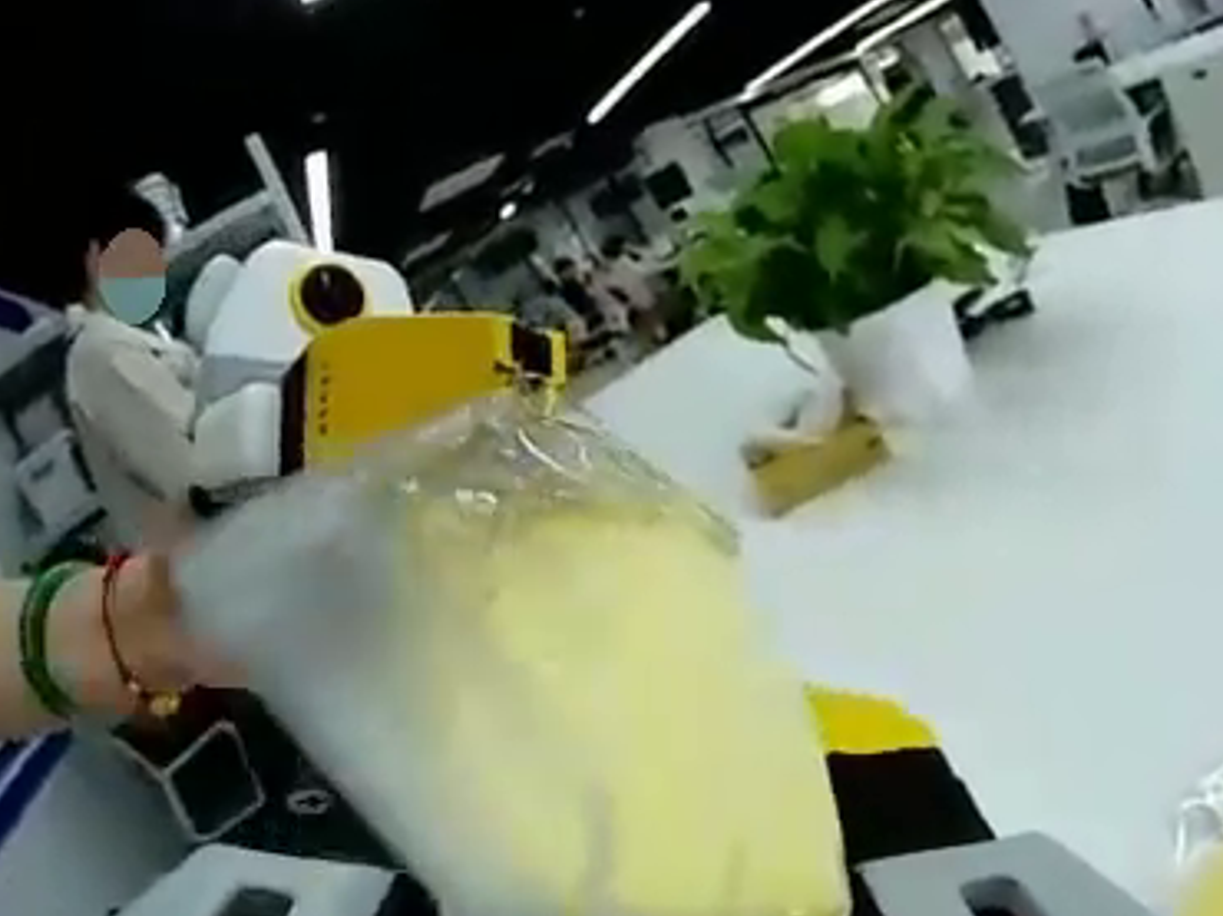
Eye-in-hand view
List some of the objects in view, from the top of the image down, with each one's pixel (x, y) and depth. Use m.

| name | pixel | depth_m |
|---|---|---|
| white office chair | [1095, 130] | 2.550 |
| green potted plant | [864, 243] | 0.593 |
| small brown wooden block | [788, 477] | 0.653 |

